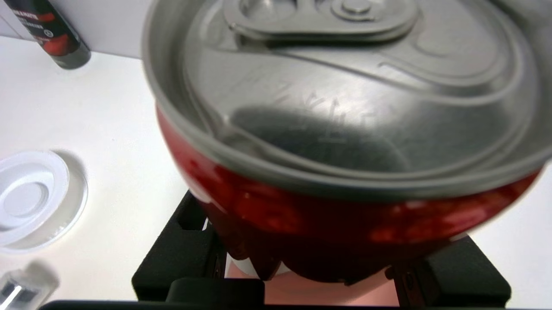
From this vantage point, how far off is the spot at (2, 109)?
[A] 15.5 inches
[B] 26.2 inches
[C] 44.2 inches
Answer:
A
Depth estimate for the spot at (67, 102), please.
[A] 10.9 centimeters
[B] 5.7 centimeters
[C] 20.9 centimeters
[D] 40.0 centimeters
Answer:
D
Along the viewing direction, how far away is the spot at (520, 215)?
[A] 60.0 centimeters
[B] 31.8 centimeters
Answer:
B
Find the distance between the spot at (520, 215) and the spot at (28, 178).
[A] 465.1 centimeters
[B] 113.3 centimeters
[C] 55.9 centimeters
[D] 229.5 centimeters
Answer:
C
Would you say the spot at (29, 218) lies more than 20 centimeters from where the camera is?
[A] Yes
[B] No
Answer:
A
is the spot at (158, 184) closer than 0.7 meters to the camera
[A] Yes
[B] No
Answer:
A
